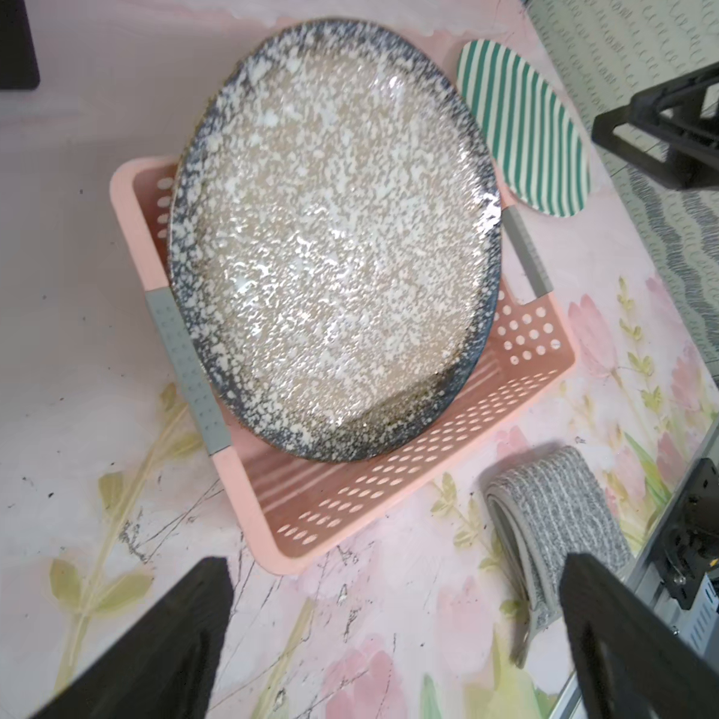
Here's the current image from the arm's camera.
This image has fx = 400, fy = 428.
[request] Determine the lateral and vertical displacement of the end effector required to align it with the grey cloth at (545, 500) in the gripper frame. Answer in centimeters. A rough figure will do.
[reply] Right 13 centimeters, down 18 centimeters
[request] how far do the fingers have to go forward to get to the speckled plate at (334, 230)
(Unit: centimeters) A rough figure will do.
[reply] Roughly 22 centimeters
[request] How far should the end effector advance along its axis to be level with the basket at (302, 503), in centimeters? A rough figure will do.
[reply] Roughly 14 centimeters
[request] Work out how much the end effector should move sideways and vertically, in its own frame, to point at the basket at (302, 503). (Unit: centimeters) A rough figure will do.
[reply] Left 6 centimeters, down 13 centimeters
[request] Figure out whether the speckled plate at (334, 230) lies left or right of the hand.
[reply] Left
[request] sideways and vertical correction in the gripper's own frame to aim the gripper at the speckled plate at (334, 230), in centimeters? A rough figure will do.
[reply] Left 4 centimeters, up 3 centimeters
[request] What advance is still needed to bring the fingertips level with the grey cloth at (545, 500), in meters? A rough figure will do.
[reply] Roughly 0.20 meters
